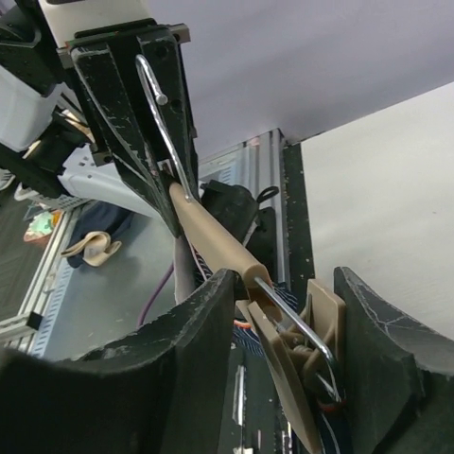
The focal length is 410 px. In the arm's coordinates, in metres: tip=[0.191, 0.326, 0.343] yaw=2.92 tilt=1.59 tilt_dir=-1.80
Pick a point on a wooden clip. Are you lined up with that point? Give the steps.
Wooden clip: at (305, 345)
Going straight down, the gripper lands: below the picture
Gap right in the picture ~ 0.003 m
Gap up in the picture ~ -0.023 m (measured parallel to the ground, though from here the point appears above the landing spot)
Picture right, in the arm's axes = (cos(yaw), sin(yaw)) = (cos(2.92), sin(2.92)) = (-0.976, 0.220)
Picture up, in the arm's axes = (-sin(yaw), cos(yaw)) = (-0.220, -0.976)
Move = gap right * picture right + gap up * picture up = 0.003 * (-0.976, 0.220) + (-0.023) * (-0.220, -0.976) = (0.002, 0.023) m
Target = tip + move = (0.191, 0.326) + (0.002, 0.023) = (0.193, 0.349) m
Distance to move = sqrt(0.002**2 + 0.023**2) = 0.023 m
Lined up (within 0.02 m)? 0.023 >= 0.02, so no
